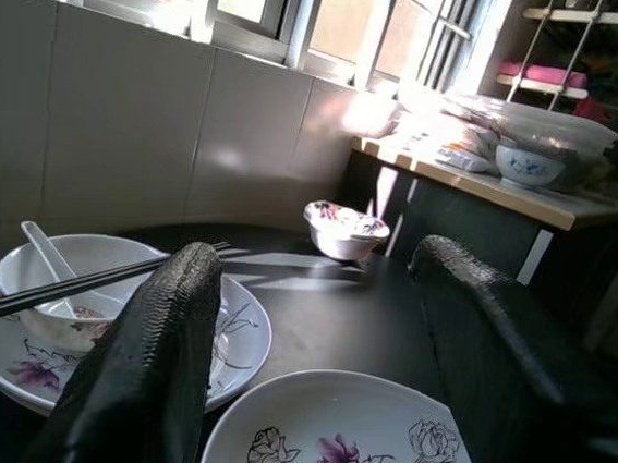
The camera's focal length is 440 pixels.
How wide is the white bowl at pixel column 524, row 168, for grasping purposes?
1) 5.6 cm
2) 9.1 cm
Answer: 1
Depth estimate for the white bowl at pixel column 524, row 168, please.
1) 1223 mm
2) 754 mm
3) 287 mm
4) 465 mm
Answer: 2
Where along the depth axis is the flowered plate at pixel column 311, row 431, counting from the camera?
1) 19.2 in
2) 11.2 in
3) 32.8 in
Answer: 2
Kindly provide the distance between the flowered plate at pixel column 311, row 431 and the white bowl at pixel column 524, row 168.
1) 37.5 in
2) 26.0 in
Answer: 2
